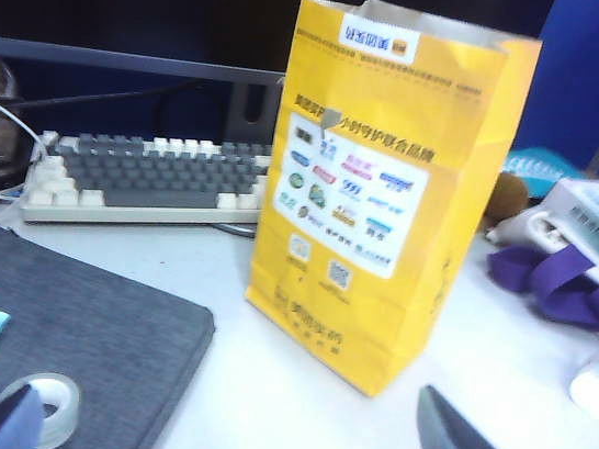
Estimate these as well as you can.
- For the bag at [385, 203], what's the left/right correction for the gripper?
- That's 0.081 m right.
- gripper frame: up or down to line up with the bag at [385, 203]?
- Move down.
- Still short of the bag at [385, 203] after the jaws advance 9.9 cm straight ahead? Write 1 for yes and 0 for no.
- 1
